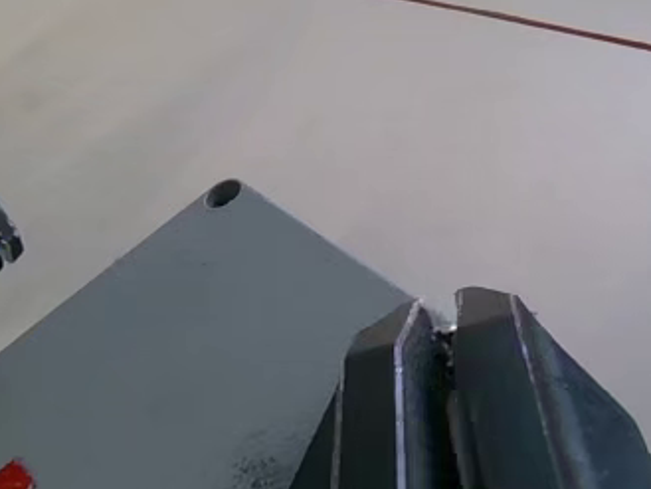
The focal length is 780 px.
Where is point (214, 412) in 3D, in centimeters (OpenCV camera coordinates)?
(-1.7, 2.6, 12.1)

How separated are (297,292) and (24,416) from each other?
0.053 m

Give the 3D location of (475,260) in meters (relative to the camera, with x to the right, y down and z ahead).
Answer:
(0.035, 0.004, 0.178)

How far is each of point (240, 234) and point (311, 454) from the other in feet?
0.261

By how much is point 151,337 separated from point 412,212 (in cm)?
8.2

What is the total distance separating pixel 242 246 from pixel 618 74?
0.136 m

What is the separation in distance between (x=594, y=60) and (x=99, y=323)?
0.164 m

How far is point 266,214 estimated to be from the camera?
0.149 metres

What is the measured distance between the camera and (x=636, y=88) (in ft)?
0.708

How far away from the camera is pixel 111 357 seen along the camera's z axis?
5.47 inches

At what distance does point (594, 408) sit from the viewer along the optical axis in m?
0.070

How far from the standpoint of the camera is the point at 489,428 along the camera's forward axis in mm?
67

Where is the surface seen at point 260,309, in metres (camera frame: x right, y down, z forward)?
(-0.011, 0.011, 0.132)

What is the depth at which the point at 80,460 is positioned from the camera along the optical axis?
0.126 m

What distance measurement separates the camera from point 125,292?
0.150 m

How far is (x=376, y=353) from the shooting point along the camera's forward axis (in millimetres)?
83

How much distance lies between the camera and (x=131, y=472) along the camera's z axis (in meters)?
0.119
